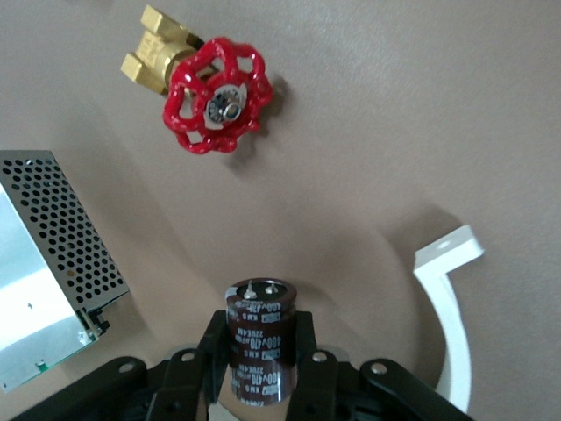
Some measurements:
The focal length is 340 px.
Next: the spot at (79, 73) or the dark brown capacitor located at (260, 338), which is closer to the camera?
the dark brown capacitor located at (260, 338)
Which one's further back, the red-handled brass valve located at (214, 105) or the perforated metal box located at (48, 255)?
the perforated metal box
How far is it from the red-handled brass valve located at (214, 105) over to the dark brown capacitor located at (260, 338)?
approx. 9.6cm
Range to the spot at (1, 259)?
approx. 19.6cm
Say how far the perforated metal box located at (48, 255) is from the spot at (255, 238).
approx. 11.6cm
